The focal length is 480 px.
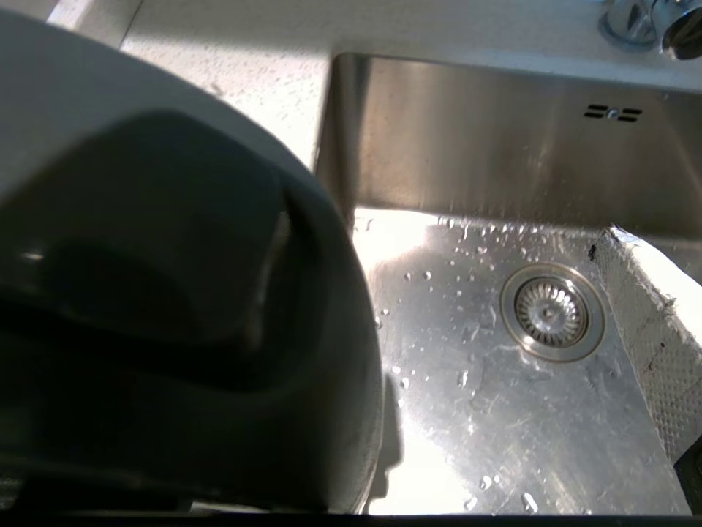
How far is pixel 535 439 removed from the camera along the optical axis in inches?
17.64

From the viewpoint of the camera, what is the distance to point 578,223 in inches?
21.25

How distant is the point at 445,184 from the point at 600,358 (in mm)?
247

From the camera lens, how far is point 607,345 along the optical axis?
19.41 inches

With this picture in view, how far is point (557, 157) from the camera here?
1.499 feet

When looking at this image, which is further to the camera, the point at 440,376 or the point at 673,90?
the point at 440,376

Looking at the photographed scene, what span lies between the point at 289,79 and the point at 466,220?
27.5 cm

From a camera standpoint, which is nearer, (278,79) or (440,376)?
(278,79)

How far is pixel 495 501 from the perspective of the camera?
422mm

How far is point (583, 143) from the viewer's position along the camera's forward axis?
44.0 cm

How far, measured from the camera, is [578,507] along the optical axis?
424 millimetres

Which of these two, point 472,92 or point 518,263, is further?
point 518,263

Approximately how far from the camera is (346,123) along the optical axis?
0.42 metres

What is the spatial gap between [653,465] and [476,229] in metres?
0.30

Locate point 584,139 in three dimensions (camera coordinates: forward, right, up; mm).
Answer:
(437, 221, 117)

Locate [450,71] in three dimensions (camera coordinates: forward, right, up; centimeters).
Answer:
(38.5, 8.2, 15.7)

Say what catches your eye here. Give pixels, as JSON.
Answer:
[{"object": "electric kettle", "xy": [126, 293]}]

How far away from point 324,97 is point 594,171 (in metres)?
0.29
